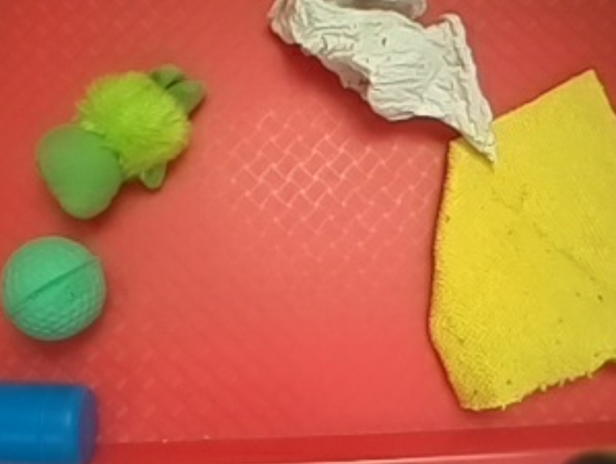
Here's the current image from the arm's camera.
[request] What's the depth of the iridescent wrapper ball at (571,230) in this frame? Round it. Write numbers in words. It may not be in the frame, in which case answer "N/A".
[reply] N/A
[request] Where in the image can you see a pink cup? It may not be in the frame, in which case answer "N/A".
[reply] N/A
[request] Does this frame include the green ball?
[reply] Yep
